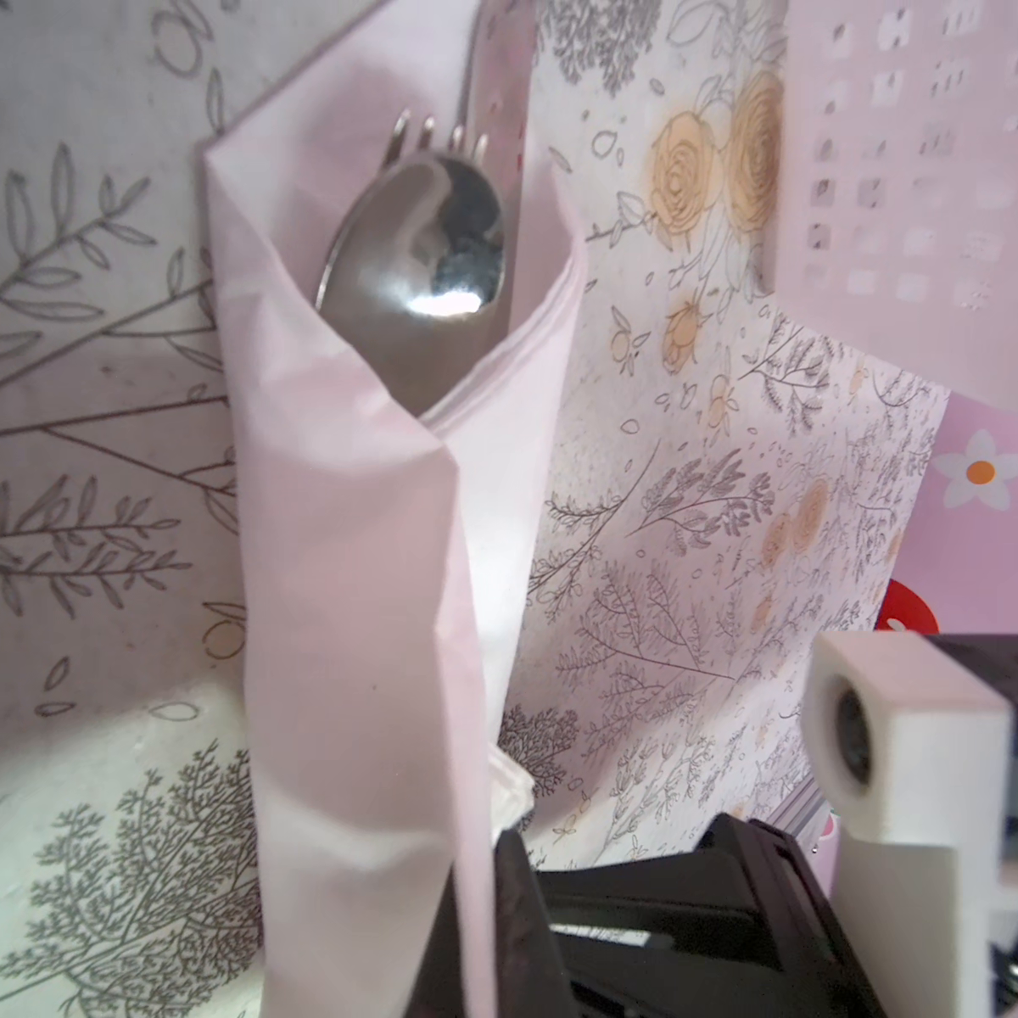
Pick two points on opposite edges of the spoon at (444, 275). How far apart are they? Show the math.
Actual size ≈ 2.8 cm
Edge pixels: (344, 220), (499, 306)
Size in the image = √((499 - 344)² + (306 - 220)²) = 177 px
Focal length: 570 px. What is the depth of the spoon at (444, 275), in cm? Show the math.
Distance from the camera = focal length · actual size / size in the image = 570 · 2.8 / 177 = 9.0 cm
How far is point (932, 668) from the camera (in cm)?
11.0
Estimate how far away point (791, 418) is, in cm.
24.4
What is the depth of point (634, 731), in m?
0.230
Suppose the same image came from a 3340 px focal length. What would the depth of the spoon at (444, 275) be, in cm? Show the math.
Distance from the camera = focal length · actual size / size in the image = 3340 · 2.8 / 177 = 52.8 cm
